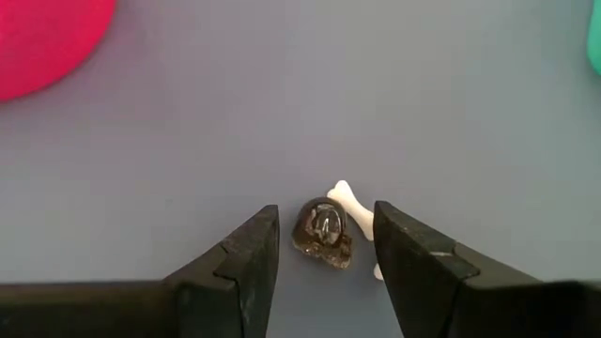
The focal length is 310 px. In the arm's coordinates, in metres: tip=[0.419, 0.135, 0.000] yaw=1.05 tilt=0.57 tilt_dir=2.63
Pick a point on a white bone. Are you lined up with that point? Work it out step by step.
White bone: pixel (349, 202)
Where the gripper would land: (329, 221)
Gap right in the image ~ 0.008 m
Gap up in the image ~ 0.007 m
Image right, in the arm's axes = (cos(yaw), sin(yaw)) = (cos(1.05), sin(1.05)) = (0.498, 0.867)
Image up, in the arm's axes = (-sin(yaw), cos(yaw)) = (-0.867, 0.498)
Move = gap right * image right + gap up * image up = 0.008 * (0.498, 0.867) + 0.007 * (-0.867, 0.498) = (-0.002, 0.010) m
Target = tip + move = (0.419, 0.135) + (-0.002, 0.010) = (0.417, 0.145) m
Distance to move = sqrt((-0.002)**2 + 0.010**2) = 0.010 m
Lined up (within 0.02 m)? 0.010 < 0.02, so yes
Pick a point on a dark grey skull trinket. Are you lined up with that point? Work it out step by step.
Dark grey skull trinket: pixel (322, 235)
Where the gripper would land: (329, 221)
Gap right in the image ~ -0.003 m
Gap up in the image ~ -0.004 m
Image right, in the arm's axes = (cos(yaw), sin(yaw)) = (cos(1.05), sin(1.05)) = (0.498, 0.867)
Image up, in the arm's axes = (-sin(yaw), cos(yaw)) = (-0.867, 0.498)
Move = gap right * image right + gap up * image up = -0.003 * (0.498, 0.867) + (-0.004) * (-0.867, 0.498) = (0.002, -0.005) m
Target = tip + move = (0.419, 0.135) + (0.002, -0.005) = (0.421, 0.130) m
Distance to move = sqrt(0.002**2 + (-0.005)**2) = 0.005 m
Lined up (within 0.02 m)? 0.005 < 0.02, so yes
